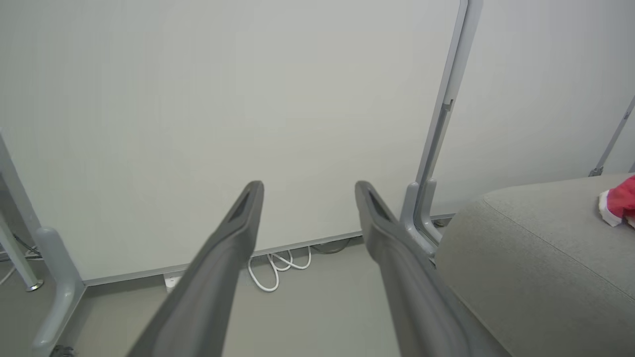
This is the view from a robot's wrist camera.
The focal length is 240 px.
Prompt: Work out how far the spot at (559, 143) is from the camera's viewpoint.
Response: 966 mm

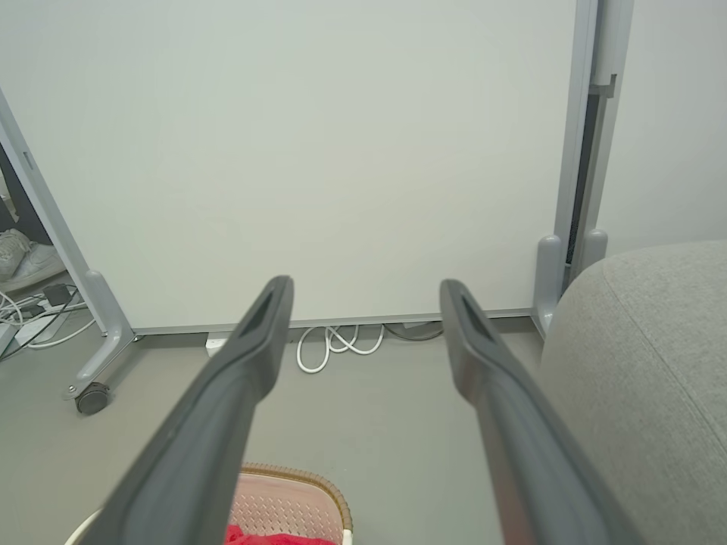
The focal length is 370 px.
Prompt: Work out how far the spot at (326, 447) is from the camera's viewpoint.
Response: 633 mm

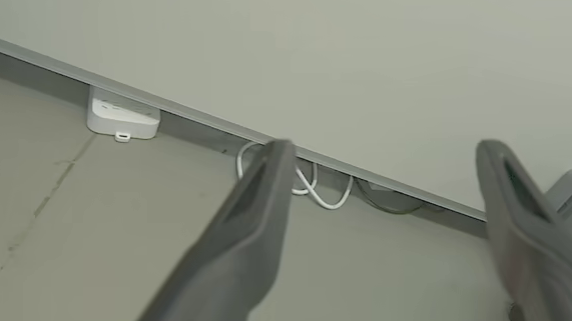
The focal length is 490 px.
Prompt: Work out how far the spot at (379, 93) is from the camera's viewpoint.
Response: 703 mm

